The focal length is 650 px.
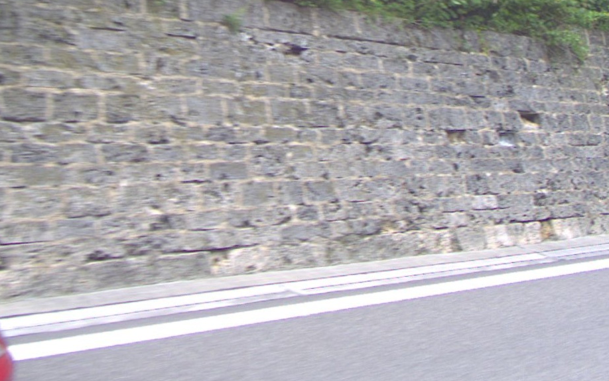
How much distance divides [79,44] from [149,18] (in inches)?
32.0

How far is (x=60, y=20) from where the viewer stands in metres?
5.76

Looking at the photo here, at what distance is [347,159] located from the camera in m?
7.55

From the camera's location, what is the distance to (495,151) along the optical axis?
9211mm

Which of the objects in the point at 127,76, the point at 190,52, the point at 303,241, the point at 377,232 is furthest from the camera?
the point at 377,232

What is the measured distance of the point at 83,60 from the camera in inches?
230

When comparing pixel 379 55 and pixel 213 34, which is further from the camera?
pixel 379 55

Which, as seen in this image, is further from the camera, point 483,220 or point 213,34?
point 483,220

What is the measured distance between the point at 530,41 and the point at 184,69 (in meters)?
6.07

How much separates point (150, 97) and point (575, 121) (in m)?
7.07

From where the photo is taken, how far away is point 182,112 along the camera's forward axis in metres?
6.36

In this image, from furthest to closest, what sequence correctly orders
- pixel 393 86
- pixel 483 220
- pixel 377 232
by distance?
1. pixel 483 220
2. pixel 393 86
3. pixel 377 232

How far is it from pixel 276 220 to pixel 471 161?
3.30 m

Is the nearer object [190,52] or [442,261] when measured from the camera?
[190,52]

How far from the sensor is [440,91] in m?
8.73

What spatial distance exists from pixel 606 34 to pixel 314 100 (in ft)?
22.1

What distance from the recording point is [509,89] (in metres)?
9.67

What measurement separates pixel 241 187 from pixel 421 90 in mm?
3077

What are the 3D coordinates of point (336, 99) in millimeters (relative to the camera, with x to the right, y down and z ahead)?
(364, -1023, 7644)

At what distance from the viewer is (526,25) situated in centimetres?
1021

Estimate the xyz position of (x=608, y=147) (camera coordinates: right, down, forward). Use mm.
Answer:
(4788, -678, 10921)

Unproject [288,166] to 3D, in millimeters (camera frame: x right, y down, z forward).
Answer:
(-187, -249, 7047)

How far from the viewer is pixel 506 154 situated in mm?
9299
